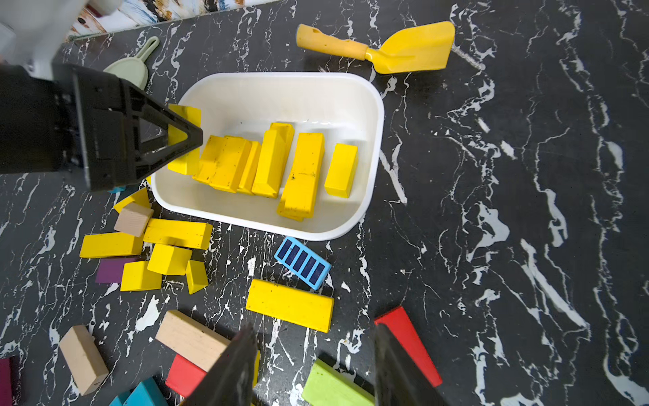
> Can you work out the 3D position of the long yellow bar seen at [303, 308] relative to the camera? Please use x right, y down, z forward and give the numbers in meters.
(-0.012, 0.096, 0.228)
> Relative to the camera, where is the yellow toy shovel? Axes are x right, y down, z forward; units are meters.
(0.129, -0.183, 0.283)
